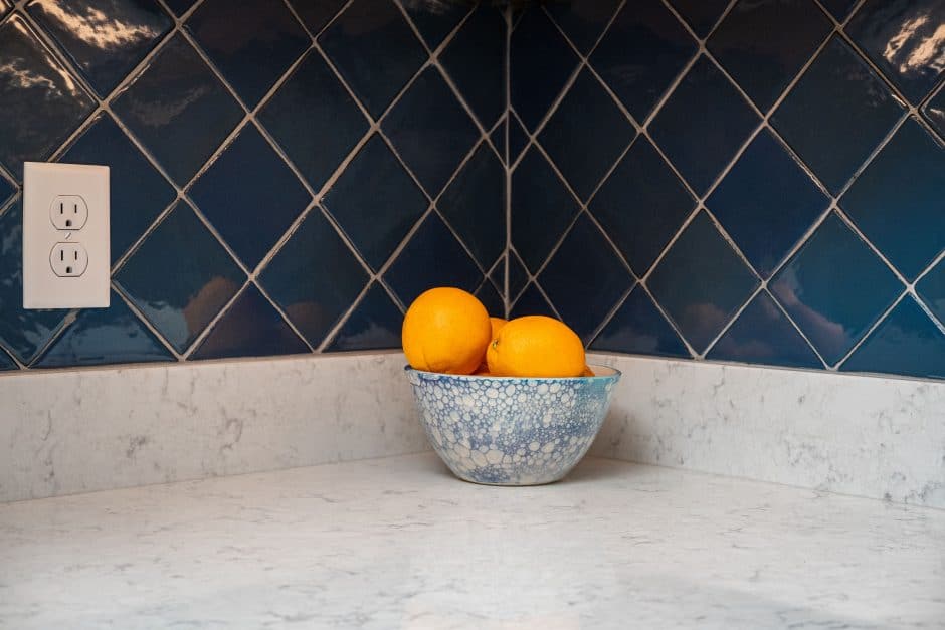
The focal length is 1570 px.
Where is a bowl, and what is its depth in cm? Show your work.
Location: (511, 422)
Edge pixels: (422, 422), (603, 420)
Span in pixels = sqrt((603 - 422)**2 + (422 - 420)**2) = 181 px
Real span ~ 14.9 cm
Distance from the camera = focal length * real span / span in pixels = 1570 * 14.9 / 181 = 129.2 cm
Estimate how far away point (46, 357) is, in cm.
127.0
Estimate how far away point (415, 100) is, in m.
1.501
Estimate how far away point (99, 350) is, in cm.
129.5
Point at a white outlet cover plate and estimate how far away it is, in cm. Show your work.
Location: (48, 236)
Edge pixels: (63, 164), (66, 307)
Span in pixels = sqrt((66 - 63)**2 + (307 - 164)**2) = 143 px
Real span ~ 11.6 cm
Distance from the camera = focal length * real span / span in pixels = 1570 * 11.6 / 143 = 127.4 cm
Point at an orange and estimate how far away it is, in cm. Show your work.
Location: (536, 349)
Edge pixels: (488, 349), (583, 350)
Span in pixels = sqrt((583 - 488)**2 + (350 - 349)**2) = 95 px
Real span ~ 7.9 cm
Distance from the camera = focal length * real span / span in pixels = 1570 * 7.9 / 95 = 130.6 cm
